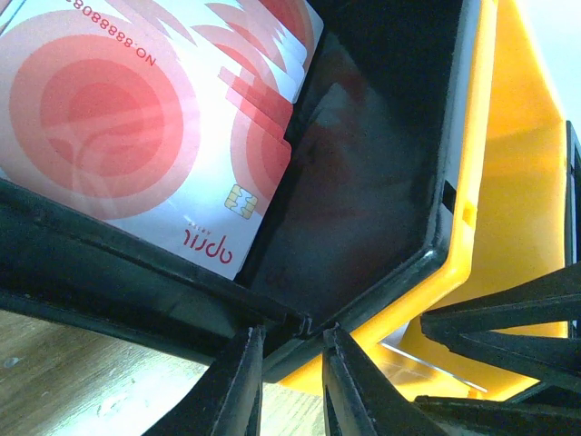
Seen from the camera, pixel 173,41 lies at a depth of 112 mm.
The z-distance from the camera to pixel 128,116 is 100 mm.
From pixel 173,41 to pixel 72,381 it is 106 mm.
